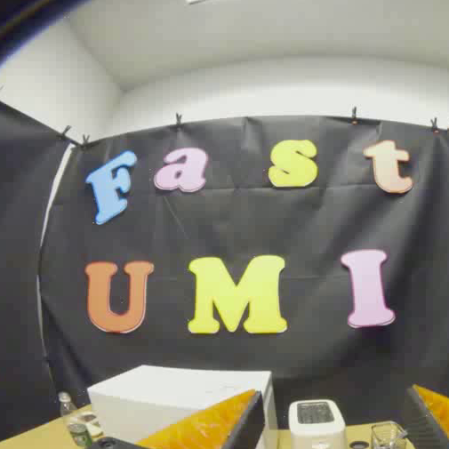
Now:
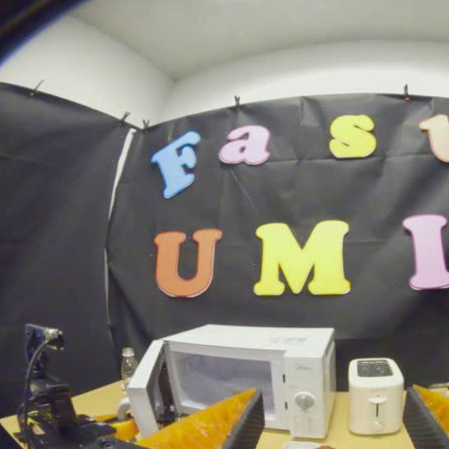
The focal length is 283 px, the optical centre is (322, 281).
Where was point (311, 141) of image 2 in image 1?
[250, 168]
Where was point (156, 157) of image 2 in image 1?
[90, 178]
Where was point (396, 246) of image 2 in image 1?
[333, 283]
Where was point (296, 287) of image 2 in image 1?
[231, 325]
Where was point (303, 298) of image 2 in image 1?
[239, 337]
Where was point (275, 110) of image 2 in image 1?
[215, 132]
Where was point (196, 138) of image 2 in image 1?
[133, 159]
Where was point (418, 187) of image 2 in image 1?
[358, 219]
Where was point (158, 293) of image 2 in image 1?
[91, 328]
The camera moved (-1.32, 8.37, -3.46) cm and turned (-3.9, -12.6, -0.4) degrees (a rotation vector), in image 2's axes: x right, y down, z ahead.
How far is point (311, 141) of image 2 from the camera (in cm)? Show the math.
In image 1: (250, 168)
Lens distortion: too large to triangulate
Depth by eye ≈ 110.9 cm
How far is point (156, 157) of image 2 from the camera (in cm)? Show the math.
In image 1: (90, 178)
Lens distortion: too large to triangulate
Depth by eye ≈ 115.2 cm
